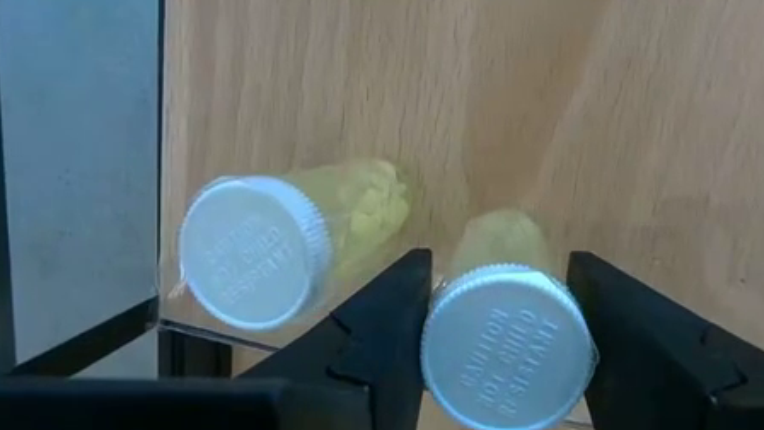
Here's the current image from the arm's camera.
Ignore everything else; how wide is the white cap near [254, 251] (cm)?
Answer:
2.7 centimeters
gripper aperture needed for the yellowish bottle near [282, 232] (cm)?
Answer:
I'd estimate 2.4 centimeters.
